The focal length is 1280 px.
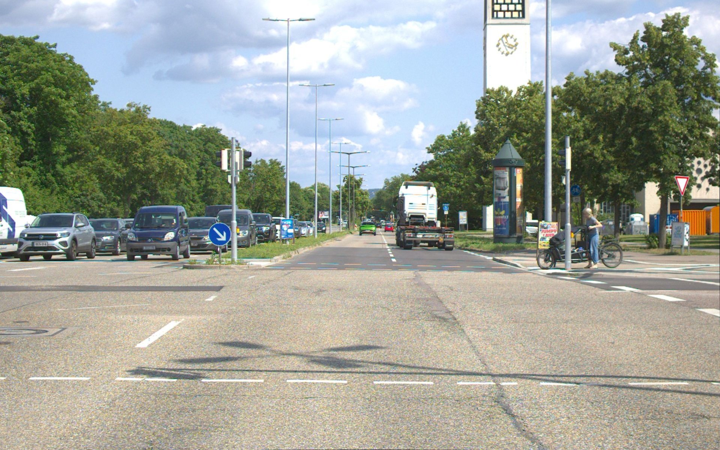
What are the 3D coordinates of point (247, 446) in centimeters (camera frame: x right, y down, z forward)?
(-68, 139, 797)

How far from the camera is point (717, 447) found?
8057mm

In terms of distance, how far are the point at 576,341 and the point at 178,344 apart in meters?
4.26

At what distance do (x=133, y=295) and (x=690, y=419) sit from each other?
12211 mm

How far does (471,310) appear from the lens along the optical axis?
57.7 ft

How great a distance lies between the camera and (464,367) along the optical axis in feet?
38.6

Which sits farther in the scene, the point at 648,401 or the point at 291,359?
the point at 291,359

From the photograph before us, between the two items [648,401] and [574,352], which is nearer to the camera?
[648,401]

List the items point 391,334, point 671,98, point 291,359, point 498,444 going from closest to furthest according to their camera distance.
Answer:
point 498,444, point 291,359, point 391,334, point 671,98

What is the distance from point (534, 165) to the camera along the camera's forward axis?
7454cm

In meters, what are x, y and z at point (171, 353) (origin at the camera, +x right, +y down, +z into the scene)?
(-1.81, 1.28, 12.47)

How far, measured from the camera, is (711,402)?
31.9 ft

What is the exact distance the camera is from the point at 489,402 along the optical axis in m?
9.73

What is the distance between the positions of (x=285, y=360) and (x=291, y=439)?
3753 millimetres

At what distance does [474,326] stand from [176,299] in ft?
18.3

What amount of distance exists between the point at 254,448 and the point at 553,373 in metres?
4.21

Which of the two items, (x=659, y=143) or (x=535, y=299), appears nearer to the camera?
(x=535, y=299)

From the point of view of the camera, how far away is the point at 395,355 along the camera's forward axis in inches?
495

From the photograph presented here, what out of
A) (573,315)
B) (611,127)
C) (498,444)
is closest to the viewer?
(498,444)

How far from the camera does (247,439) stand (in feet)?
26.9

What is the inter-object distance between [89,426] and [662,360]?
6.02 meters

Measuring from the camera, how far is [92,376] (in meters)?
10.9

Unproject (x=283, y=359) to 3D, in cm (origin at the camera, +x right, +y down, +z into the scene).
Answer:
(-70, 130, 1209)
